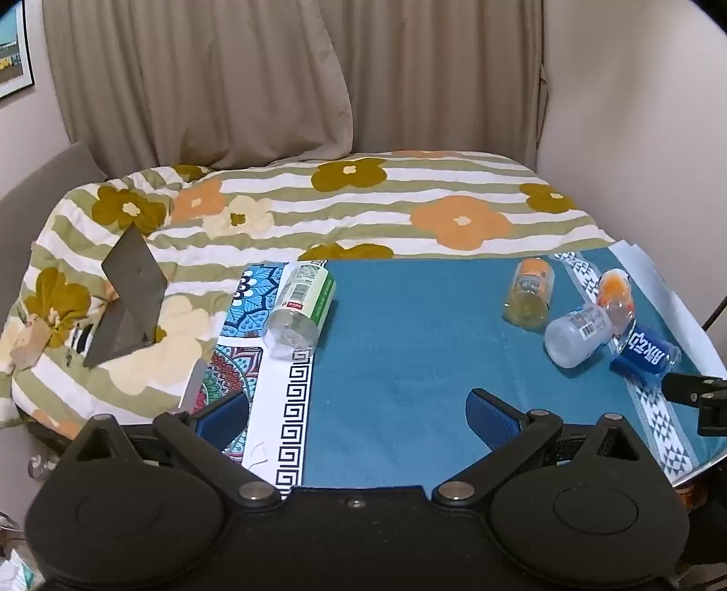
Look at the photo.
(1) Estimate the camera's range to pixel (171, 313). (Unit: m) Round it.
Solution: 0.73
(2) what is distance between pixel (171, 313) and pixel (301, 169)
(Unit: m) Round it.
Solution: 0.73
(3) So is pixel (389, 119) further from the camera than 0.5 metres, would you say? Answer yes or no.
Solution: yes
(4) does pixel (137, 397) sit closer to the lens than pixel (382, 78) does
Answer yes or no.
Solution: yes
